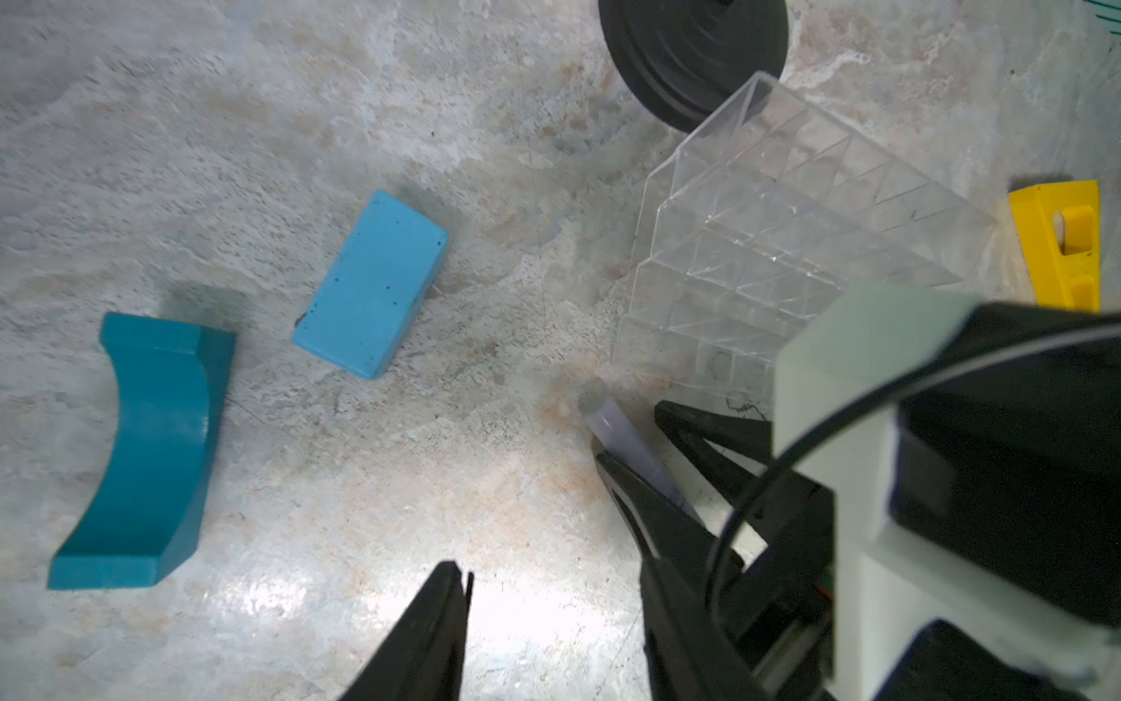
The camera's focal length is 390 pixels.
Query: How long is the light blue block, measured along its longest visible side?
Result: 5.7 cm.
Query: The slim lavender lipstick at column 619, row 430 and the teal arch at column 152, row 450: distance?
Result: 17.5 cm.
Query: What is the depth value of the teal arch?
Result: 13.1 cm.
